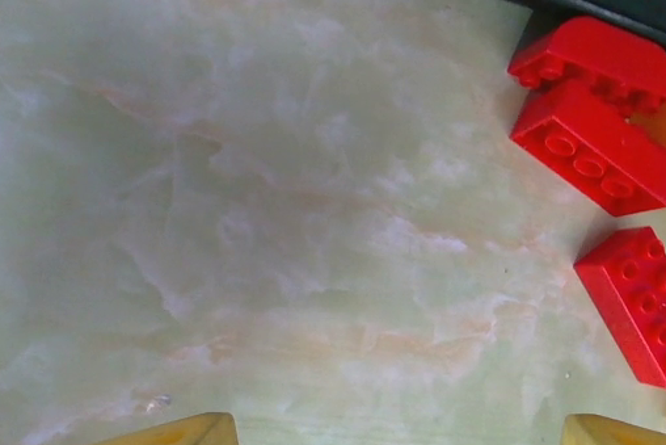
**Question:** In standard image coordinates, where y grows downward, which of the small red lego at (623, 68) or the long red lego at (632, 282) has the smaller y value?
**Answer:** the small red lego

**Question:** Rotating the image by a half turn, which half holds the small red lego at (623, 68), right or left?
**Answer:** left

